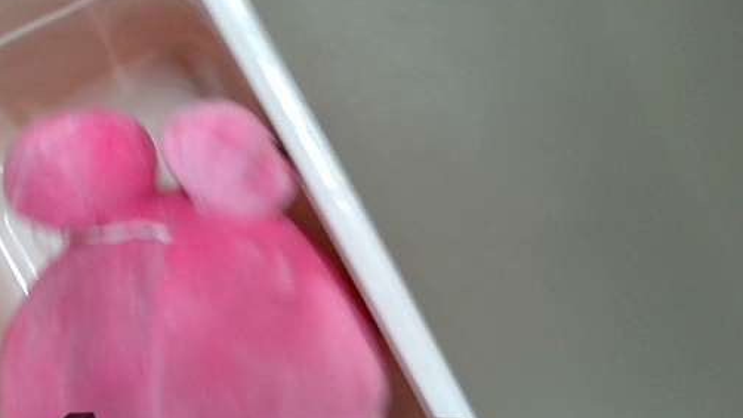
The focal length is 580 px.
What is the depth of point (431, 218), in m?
0.324
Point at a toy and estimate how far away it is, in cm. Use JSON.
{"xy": [190, 317], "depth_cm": 20.0}
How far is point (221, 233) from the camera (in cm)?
20.8
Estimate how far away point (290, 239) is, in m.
0.212
